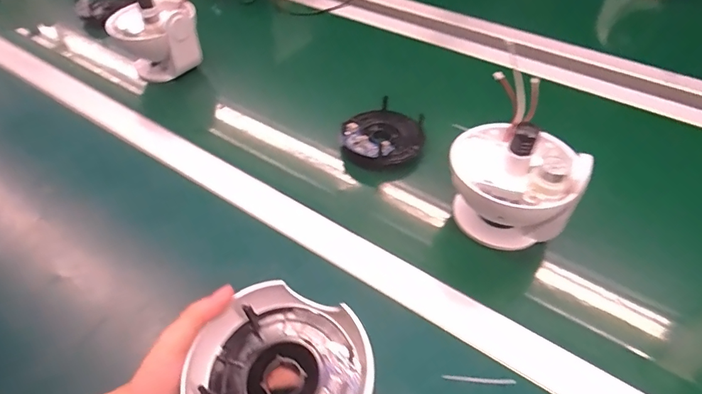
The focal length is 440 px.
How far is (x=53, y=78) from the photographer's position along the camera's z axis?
0.660 m

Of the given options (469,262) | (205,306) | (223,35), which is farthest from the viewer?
(223,35)

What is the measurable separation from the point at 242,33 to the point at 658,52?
92.1cm

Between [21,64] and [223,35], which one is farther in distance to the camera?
[223,35]

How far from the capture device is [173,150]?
1.856 ft

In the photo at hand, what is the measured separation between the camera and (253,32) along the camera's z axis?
94.7cm

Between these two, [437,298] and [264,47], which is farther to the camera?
[264,47]

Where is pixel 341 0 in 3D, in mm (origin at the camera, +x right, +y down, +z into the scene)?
(-19, -385, 869)

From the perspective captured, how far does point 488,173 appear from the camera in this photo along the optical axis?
1.384ft

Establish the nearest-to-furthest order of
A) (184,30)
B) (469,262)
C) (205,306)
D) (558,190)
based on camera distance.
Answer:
1. (205,306)
2. (558,190)
3. (469,262)
4. (184,30)

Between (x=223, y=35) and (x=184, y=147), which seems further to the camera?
(x=223, y=35)

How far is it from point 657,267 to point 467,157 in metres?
0.468

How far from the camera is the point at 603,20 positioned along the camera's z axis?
3.238 ft

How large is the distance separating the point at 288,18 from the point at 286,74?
0.166m

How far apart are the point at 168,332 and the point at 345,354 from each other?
0.372 feet

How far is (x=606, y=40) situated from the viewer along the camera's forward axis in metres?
1.002

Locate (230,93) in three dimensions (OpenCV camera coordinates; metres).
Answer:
(-0.302, -0.259, 1.114)

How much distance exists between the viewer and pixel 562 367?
35.7 cm

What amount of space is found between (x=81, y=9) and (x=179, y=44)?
0.283 meters

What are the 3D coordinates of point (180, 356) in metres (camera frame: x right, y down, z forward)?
(-0.107, 0.100, 0.278)

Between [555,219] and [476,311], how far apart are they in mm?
117

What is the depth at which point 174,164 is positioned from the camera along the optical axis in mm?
563

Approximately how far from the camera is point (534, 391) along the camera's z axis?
34.4cm
